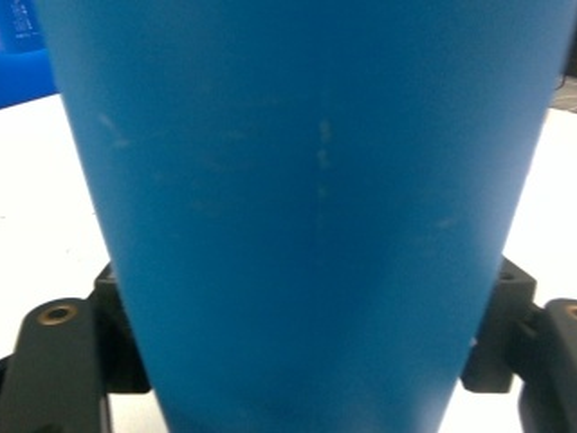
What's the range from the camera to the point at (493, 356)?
About 3.2 inches.
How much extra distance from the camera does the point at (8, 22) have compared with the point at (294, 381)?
About 11.0 inches.
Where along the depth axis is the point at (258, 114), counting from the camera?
About 1.4 inches.
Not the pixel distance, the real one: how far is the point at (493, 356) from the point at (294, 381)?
About 1.9 inches.
